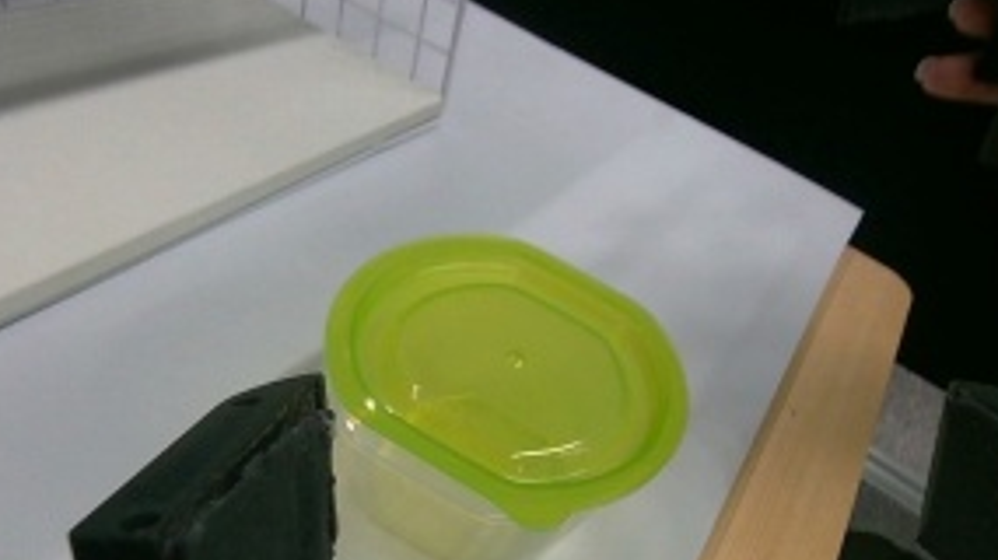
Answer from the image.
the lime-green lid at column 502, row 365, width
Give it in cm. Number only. 10.0
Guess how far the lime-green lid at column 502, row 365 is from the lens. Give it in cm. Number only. 21.8
